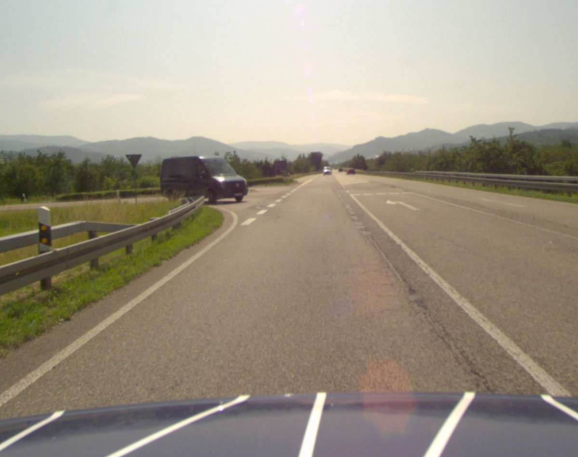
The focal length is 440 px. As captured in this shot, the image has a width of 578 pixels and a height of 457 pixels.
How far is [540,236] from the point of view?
904cm

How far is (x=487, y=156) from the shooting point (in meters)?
37.7

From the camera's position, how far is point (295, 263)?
8.00 metres

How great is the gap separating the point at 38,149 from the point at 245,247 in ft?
251

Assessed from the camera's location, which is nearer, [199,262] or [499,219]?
[199,262]

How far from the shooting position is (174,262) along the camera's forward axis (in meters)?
8.66

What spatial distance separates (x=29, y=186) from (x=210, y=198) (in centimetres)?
3510

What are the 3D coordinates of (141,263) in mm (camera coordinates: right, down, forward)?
(-2654, 600, 8375)

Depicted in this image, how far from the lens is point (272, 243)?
1029 centimetres

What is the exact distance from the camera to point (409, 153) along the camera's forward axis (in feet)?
248

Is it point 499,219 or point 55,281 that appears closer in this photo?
point 55,281

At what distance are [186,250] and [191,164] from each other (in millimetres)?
15015

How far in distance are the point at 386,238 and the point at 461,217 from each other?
419 cm

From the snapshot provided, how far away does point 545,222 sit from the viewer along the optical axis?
36.1 feet

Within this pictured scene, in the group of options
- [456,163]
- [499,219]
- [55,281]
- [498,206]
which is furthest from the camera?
[456,163]

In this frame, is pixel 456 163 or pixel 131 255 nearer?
pixel 131 255

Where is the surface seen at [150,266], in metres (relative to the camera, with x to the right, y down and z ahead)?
(-2.42, 0.63, 8.12)

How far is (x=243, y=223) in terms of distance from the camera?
14438 millimetres

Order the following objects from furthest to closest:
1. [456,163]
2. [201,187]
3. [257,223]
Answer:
[456,163] → [201,187] → [257,223]

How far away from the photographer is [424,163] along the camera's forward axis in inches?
2554

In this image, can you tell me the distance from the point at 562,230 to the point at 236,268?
745 cm

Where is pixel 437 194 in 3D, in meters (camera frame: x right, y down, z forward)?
(7.91, -1.81, 22.53)

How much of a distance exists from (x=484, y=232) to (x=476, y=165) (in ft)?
111
